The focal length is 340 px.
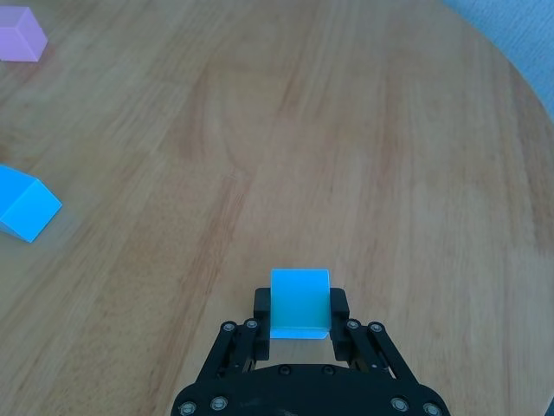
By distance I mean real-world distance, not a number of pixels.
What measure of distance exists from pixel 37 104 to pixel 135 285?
7.08 inches

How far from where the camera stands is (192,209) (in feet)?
0.747

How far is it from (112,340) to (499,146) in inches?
11.97

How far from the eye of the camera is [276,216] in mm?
228

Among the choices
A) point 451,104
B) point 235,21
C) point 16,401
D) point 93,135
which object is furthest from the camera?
point 235,21

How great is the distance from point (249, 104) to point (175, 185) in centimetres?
9.5

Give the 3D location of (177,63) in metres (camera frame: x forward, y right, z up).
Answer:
(0.301, -0.088, 0.129)

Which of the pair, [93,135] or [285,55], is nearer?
[93,135]

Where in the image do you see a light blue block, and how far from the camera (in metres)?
(300,302), 0.167 metres

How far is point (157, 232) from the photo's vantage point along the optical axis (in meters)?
0.218

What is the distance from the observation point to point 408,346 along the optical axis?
19.0 centimetres

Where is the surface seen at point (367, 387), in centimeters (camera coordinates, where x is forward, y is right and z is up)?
(9.8, 2.6, -5.1)

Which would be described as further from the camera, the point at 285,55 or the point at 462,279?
the point at 285,55

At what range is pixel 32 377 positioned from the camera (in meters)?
0.174

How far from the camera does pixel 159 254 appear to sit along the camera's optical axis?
211 mm

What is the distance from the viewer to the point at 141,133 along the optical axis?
10.19 inches

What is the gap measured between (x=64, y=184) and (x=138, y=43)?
0.516 ft

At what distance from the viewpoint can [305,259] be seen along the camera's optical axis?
0.213m
